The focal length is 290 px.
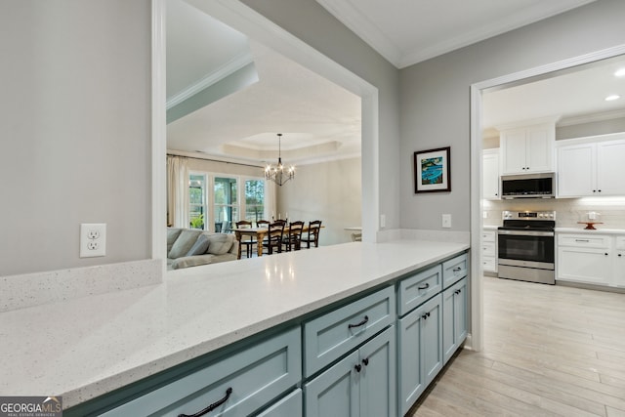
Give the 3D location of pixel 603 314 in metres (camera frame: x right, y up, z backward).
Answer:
(3.24, -1.19, -3.22)

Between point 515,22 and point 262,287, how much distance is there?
2648 mm

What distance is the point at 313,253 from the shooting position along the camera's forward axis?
6.41 ft

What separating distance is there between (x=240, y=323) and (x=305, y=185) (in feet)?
24.0

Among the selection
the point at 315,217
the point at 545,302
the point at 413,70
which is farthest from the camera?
the point at 315,217

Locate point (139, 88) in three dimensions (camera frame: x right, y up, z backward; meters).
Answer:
(-0.67, 0.46, -1.11)

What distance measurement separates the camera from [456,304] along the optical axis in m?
2.15

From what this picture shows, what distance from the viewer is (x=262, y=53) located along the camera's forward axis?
7.84ft

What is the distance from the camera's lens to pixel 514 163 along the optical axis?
191 inches

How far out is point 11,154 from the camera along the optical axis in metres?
0.86

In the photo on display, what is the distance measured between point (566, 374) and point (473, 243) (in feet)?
3.51

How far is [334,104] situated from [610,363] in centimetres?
355

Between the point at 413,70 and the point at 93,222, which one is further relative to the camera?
the point at 413,70

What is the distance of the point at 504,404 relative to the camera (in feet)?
5.74

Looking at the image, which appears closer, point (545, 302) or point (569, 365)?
point (569, 365)

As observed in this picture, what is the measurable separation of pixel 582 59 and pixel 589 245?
3503mm

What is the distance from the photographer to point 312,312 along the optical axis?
97 centimetres

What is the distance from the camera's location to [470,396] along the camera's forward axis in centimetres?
183

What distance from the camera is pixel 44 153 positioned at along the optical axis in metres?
0.91

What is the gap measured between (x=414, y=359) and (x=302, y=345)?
0.96 m

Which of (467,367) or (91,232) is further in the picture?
(467,367)

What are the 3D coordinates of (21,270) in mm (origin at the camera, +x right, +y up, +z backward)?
(-880, -186, -874)

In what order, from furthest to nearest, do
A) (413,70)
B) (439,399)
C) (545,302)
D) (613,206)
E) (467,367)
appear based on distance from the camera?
(613,206)
(545,302)
(413,70)
(467,367)
(439,399)
